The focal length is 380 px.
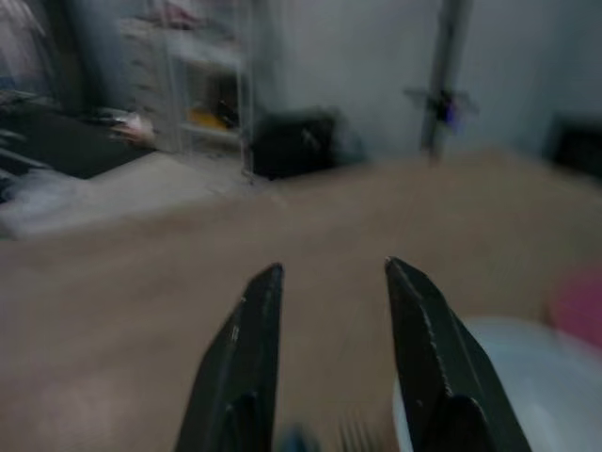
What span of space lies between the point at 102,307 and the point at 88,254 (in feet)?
0.32

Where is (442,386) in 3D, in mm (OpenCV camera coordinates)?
(23, 28, 66)

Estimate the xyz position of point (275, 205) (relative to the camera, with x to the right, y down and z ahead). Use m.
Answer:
(-0.045, -0.029, 0.532)

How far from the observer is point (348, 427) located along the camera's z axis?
270 mm

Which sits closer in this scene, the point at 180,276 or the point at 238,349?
the point at 238,349

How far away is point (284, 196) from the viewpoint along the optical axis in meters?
0.56

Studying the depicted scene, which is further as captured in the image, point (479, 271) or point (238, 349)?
point (479, 271)

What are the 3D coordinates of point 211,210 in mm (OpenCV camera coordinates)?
(-131, -21, 518)

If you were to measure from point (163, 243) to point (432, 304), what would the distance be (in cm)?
42.4

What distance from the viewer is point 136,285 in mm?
392

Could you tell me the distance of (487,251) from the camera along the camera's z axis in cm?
44.3

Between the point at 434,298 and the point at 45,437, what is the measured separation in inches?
11.71

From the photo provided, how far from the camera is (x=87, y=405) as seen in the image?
0.913 ft

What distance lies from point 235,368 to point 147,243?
42.6 cm

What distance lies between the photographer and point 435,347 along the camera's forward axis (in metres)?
0.07

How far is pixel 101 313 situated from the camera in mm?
359

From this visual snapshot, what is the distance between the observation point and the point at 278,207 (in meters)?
0.53

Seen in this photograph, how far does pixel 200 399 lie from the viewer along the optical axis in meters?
0.07

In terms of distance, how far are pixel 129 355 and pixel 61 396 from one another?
0.05m

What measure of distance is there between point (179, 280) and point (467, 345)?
14.56 inches
